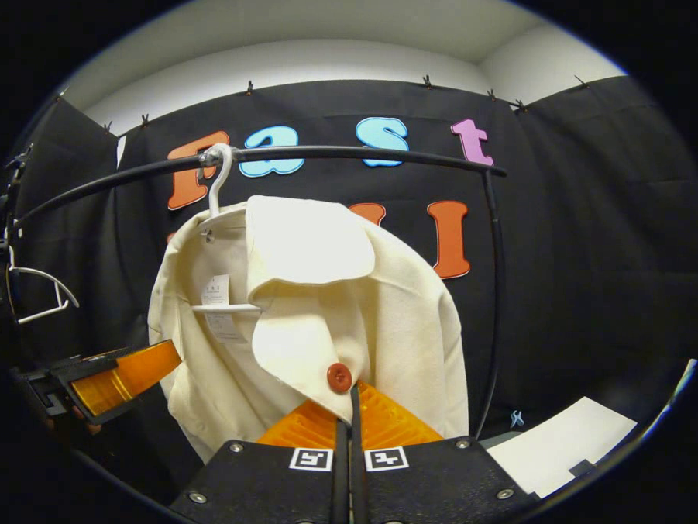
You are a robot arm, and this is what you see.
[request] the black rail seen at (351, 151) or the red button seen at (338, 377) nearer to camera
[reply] The red button.
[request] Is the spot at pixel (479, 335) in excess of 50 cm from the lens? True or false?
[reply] True.
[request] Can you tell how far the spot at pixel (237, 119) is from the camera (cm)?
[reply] 79 cm.
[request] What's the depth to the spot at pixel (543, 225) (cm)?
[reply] 85 cm.
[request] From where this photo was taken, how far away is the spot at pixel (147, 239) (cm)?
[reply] 77 cm.
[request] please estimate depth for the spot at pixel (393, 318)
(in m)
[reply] 0.15 m.
